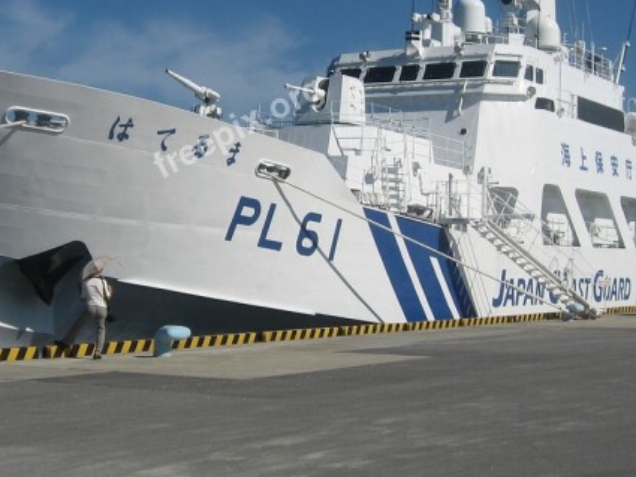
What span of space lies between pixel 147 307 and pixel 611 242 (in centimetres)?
1426

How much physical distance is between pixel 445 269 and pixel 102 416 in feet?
35.9

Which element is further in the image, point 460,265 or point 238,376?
point 460,265

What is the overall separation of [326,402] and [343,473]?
277cm

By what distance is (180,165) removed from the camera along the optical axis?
13.0m

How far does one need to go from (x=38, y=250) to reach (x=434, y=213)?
24.5 ft

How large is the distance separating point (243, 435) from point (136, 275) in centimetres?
645

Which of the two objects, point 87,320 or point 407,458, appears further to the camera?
point 87,320

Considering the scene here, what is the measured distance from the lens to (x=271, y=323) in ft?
49.5

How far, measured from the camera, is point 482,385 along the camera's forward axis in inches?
394

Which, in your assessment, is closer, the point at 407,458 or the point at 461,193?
the point at 407,458

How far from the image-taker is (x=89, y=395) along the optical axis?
901 cm

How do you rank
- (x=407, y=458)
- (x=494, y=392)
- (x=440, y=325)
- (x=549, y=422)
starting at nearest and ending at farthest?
(x=407, y=458)
(x=549, y=422)
(x=494, y=392)
(x=440, y=325)

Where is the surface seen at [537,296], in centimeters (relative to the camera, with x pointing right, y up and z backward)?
(437, -115, -2130)

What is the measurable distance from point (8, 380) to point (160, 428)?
3.20 metres

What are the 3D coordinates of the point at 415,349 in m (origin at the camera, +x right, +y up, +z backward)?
(1.26, -1.44, -13.92)

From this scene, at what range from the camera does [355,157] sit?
54.9 feet

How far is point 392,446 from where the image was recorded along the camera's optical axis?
22.1 ft

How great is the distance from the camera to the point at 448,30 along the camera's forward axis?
2176cm

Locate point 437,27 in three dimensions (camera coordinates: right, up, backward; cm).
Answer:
(249, 439, -2184)

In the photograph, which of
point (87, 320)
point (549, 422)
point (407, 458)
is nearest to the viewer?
point (407, 458)

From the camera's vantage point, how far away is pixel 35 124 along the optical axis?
11931mm

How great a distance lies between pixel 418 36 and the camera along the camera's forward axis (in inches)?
831
